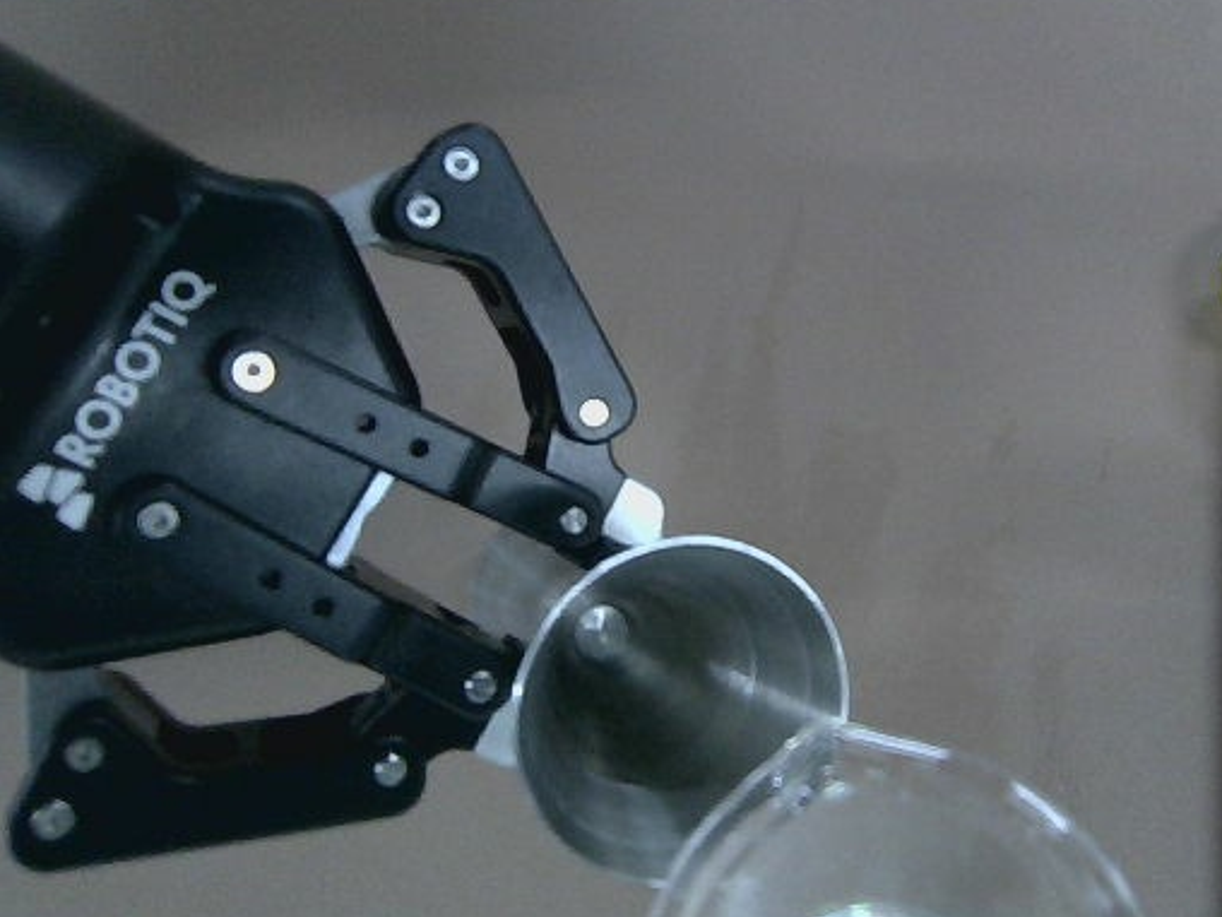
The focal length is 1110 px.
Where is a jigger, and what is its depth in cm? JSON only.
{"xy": [667, 675], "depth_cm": 18.1}
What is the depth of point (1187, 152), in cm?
42.7
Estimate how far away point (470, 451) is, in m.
0.176
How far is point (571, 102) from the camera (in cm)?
43.9
